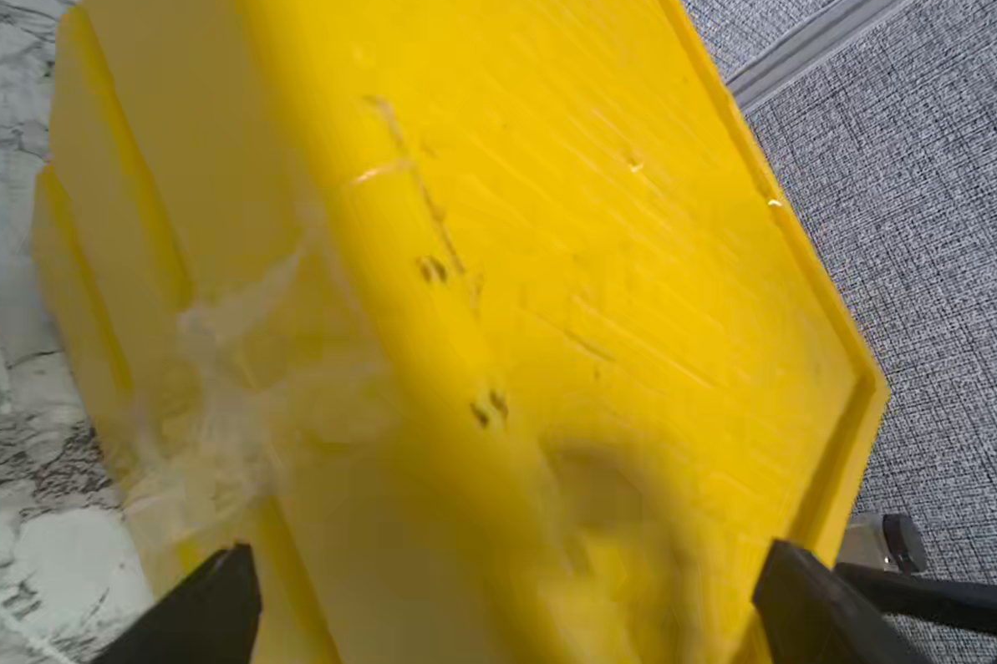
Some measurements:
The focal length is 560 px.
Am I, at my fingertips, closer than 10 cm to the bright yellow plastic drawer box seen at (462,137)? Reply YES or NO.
YES
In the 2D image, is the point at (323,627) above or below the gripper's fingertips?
below
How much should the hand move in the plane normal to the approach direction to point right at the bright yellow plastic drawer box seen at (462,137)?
0.7 cm left and 6.0 cm up
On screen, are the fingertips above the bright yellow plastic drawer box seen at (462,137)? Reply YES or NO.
NO
